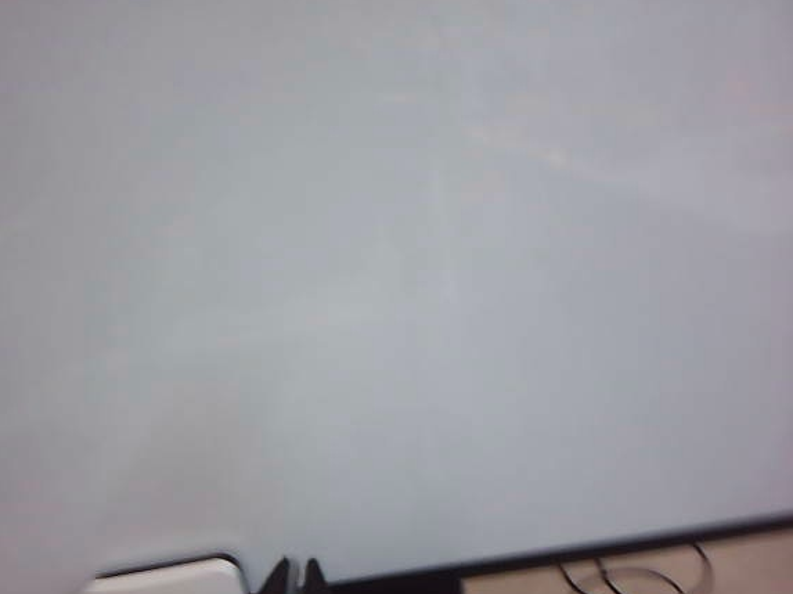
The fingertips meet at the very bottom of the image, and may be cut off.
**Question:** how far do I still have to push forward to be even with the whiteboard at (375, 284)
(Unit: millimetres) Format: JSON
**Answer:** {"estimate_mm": 317}

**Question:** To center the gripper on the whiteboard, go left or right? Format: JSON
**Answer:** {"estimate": "right"}

